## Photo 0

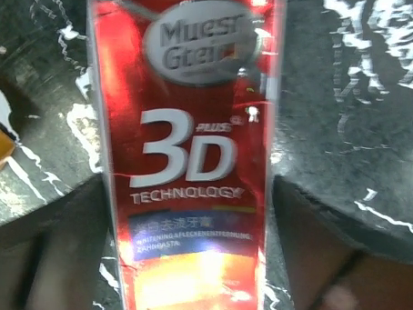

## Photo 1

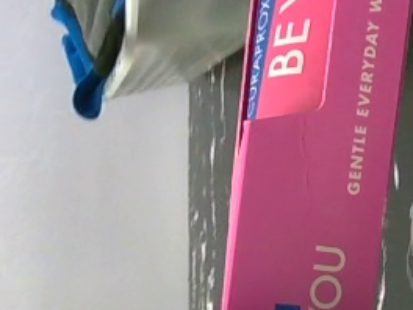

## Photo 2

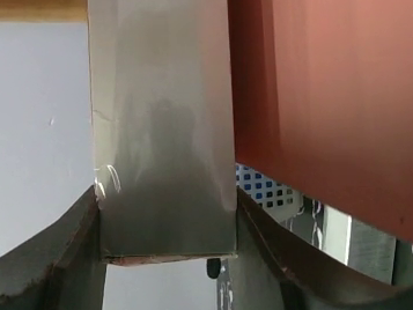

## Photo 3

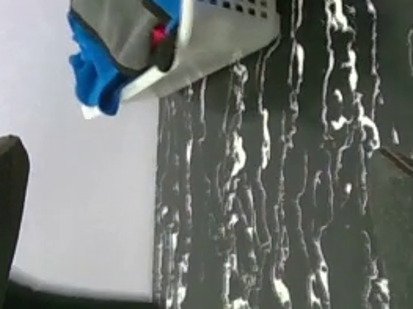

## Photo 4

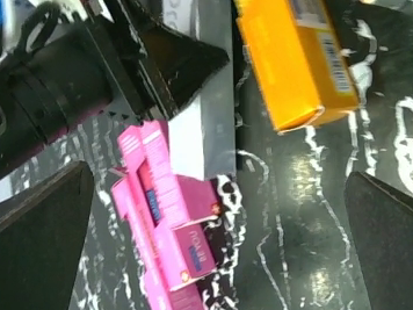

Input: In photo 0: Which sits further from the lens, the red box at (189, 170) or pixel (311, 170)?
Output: pixel (311, 170)
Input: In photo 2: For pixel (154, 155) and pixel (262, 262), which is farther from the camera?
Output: pixel (154, 155)
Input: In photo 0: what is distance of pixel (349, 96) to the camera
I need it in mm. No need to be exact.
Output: 155 mm
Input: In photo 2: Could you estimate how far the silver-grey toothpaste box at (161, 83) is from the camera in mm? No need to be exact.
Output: 121 mm
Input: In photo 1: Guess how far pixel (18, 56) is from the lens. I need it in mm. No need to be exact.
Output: 734 mm
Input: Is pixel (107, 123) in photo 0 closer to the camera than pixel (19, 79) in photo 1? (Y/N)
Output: Y
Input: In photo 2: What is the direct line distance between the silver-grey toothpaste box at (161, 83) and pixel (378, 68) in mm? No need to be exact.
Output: 55 mm
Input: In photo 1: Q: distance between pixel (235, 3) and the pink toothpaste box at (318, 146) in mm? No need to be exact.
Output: 284 mm
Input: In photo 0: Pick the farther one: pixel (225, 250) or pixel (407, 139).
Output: pixel (407, 139)
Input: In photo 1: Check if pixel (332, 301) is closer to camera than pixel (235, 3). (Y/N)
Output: Y
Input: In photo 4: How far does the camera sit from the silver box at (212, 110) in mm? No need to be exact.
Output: 365 mm
